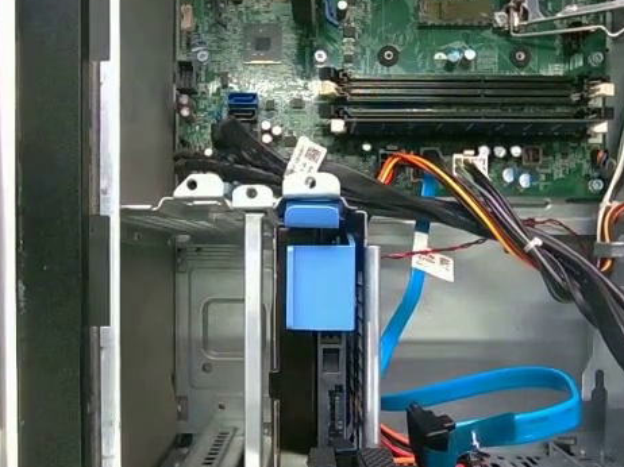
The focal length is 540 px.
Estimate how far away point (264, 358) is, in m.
0.170
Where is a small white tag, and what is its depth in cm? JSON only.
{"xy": [438, 266], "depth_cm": 26.2}
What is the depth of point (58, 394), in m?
0.148
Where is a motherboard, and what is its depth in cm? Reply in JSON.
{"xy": [372, 47], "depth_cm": 30.4}
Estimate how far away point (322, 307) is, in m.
0.164
